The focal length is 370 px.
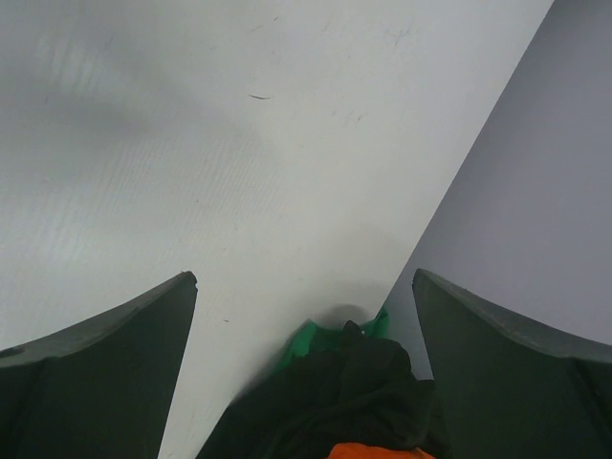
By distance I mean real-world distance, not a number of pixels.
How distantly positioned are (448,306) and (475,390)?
2.6 centimetres

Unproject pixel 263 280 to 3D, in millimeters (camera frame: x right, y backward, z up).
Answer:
(-36, -309, -38)

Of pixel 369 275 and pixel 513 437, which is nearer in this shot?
pixel 513 437

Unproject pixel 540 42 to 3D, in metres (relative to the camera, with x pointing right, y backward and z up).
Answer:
(0.292, -0.461, 0.240)

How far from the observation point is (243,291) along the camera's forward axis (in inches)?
11.82

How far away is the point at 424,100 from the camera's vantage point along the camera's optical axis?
343 millimetres

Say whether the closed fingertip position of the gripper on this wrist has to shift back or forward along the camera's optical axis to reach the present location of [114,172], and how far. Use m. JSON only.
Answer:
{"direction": "forward", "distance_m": 0.051}

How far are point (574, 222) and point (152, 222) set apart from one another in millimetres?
423

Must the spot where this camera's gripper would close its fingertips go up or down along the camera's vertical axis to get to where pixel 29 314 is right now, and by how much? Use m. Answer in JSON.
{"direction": "down", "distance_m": 0.026}

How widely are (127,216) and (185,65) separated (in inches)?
3.57

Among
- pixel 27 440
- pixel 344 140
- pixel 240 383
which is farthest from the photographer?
pixel 240 383

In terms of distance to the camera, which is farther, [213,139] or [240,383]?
[240,383]

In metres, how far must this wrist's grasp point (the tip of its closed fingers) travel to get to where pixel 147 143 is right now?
0.12

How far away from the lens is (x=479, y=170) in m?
0.47

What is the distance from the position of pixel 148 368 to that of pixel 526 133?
0.49m

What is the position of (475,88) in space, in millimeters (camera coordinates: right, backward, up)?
(177, -388, 153)

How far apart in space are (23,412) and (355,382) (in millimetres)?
307

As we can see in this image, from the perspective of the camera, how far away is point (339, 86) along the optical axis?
0.898 feet

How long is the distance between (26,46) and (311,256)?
0.24 meters

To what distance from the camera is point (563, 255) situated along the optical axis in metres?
0.40

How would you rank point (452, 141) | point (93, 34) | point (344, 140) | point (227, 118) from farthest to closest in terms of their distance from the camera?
point (452, 141), point (344, 140), point (227, 118), point (93, 34)

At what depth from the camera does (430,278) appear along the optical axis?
13.2 centimetres

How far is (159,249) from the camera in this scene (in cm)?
23.6

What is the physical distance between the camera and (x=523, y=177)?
1.450 feet

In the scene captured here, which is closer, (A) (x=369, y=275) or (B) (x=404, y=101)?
(B) (x=404, y=101)

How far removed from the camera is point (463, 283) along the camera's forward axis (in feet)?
1.51

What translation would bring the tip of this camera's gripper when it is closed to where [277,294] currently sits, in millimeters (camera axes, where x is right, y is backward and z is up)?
(-24, -178, -35)
